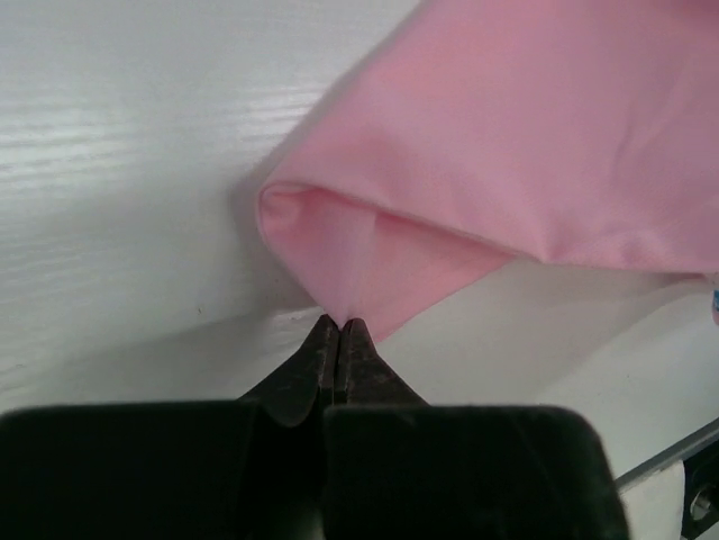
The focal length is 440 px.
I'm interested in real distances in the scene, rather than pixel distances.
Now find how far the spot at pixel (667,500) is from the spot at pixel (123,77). 0.44 meters.
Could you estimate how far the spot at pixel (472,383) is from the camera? 0.22 meters.
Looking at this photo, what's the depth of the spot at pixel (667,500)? 0.34 meters.
